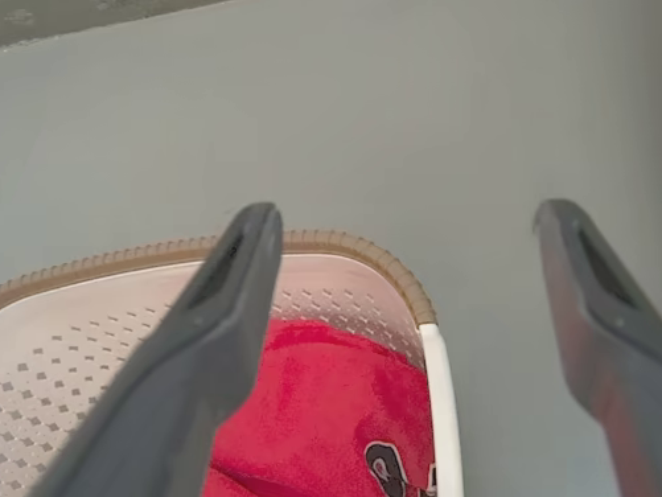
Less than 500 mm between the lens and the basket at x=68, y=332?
yes
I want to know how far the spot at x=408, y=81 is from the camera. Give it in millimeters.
Its depth is about 518 mm.
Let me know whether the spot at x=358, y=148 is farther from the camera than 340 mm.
yes
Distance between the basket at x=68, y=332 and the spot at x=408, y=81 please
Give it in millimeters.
Around 309 mm, point to point.
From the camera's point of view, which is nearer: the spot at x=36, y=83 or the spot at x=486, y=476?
The spot at x=486, y=476, I think.
